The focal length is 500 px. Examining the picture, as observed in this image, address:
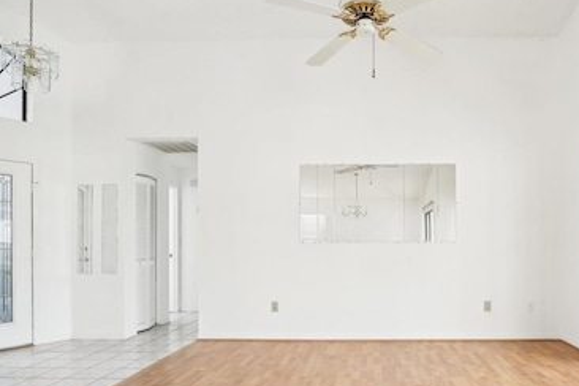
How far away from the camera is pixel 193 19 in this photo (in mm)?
6085

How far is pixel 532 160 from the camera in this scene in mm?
5730

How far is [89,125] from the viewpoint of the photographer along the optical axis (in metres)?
6.71

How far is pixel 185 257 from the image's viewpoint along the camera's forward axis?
934 cm

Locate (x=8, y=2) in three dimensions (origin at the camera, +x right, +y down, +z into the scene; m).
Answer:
(-2.88, -1.96, 6.04)

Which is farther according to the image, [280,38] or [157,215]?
[157,215]

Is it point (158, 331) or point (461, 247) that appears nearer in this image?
point (461, 247)

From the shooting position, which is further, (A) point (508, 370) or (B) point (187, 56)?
(B) point (187, 56)

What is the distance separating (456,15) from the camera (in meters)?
5.53

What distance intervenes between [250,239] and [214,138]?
51.4 inches

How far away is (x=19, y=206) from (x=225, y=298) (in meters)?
2.46

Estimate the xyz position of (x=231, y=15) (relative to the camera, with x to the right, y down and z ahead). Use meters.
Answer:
(-0.59, -1.93, 5.92)

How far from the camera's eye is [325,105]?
20.3 feet

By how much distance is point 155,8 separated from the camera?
5.92 metres

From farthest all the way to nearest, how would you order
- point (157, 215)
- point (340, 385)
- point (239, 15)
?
point (157, 215) > point (239, 15) > point (340, 385)

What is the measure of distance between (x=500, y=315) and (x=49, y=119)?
5.81 meters

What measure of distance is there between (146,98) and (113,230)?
1.65m

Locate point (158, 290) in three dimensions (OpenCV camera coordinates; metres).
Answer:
(-1.80, 1.40, 7.41)

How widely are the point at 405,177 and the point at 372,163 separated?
43cm

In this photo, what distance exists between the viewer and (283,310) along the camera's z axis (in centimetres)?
603

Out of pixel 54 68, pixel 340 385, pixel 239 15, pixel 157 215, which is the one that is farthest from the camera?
pixel 157 215

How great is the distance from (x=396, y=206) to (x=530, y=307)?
2013 millimetres

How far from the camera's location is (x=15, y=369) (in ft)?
16.5
